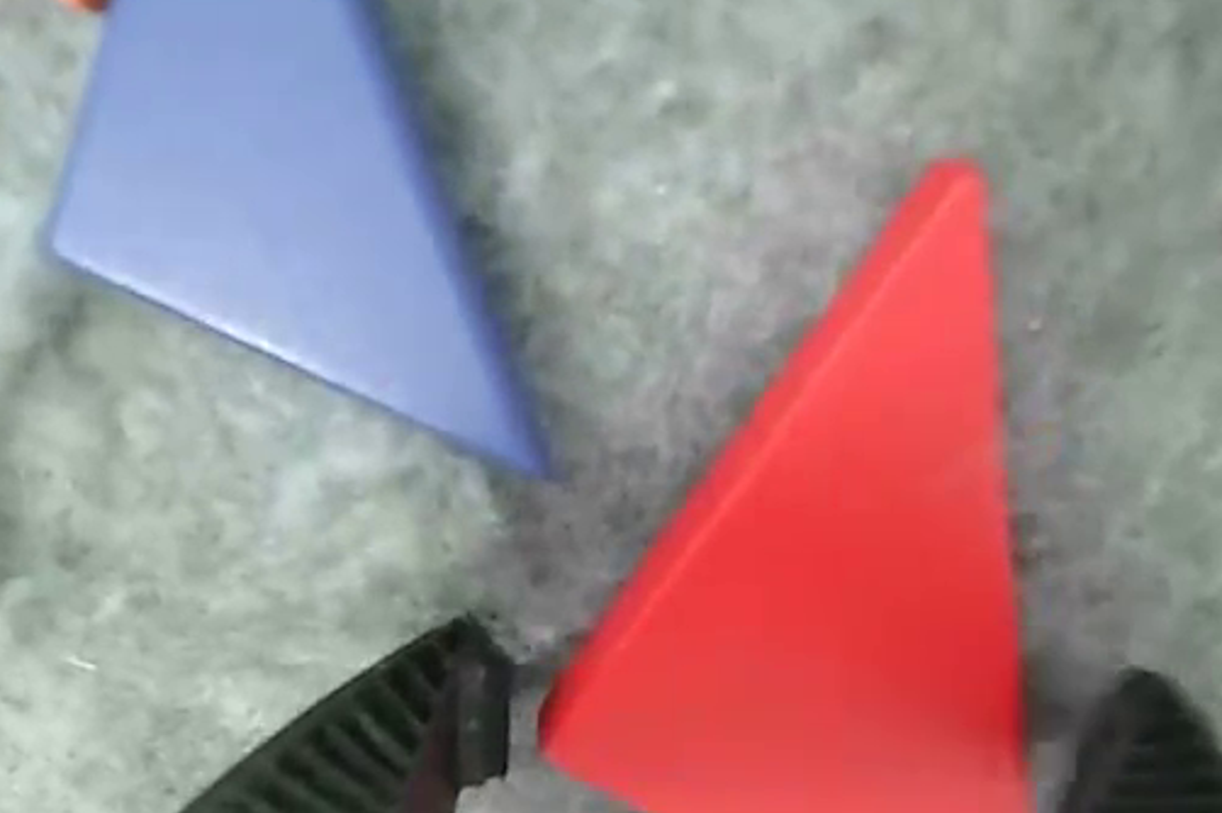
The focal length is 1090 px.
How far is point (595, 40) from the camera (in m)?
0.096
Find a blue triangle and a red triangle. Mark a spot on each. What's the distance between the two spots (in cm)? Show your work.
Blue triangle: at (278, 178), depth ≈ 9.1 cm
Red triangle: at (862, 592), depth ≈ 10.5 cm
Offset across the image ≈ 6.3 cm
Depth offset = 10.5 - 9.1 = 1.4 cm
Straight-line distance = sqrt(offset across the image^2 + depth offset^2) = sqrt(6.3^2 + 1.4^2) = 6.5 cm
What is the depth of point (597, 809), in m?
0.124
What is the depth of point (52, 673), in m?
0.118
